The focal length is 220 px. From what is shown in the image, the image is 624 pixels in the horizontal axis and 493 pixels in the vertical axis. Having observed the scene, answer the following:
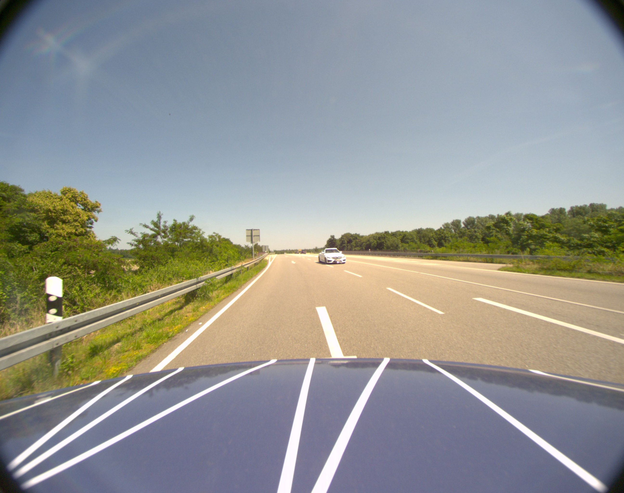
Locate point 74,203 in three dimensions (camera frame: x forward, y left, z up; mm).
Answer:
(22965, 25036, 4813)

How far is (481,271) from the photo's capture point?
491 inches

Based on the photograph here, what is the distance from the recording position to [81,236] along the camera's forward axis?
23233mm

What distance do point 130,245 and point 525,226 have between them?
38.2 m

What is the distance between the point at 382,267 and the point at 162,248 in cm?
2070

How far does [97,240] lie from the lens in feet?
75.0

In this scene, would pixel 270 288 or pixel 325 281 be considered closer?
pixel 270 288

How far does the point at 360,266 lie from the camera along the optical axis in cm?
1666

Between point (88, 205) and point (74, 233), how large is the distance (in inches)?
173

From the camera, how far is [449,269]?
1343 centimetres

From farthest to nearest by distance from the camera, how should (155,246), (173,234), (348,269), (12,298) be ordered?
1. (173,234)
2. (155,246)
3. (348,269)
4. (12,298)

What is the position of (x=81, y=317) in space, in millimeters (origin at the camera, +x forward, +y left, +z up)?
(6071, 6421, -1886)

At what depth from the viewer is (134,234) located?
1698cm

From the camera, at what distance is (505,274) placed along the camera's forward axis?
11026 mm

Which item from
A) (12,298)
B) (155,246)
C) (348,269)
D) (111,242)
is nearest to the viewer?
(12,298)

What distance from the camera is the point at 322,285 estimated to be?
9.53 metres

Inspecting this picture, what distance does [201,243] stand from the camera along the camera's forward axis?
2141 centimetres

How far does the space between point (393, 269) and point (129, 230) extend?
19589 millimetres

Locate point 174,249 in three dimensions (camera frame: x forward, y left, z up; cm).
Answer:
(1891, 1196, -10)

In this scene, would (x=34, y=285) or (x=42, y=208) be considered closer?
(x=34, y=285)

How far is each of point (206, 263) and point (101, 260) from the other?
11.7 m

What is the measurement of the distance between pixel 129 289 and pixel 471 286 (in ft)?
44.6

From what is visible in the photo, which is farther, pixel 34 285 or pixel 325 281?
pixel 325 281
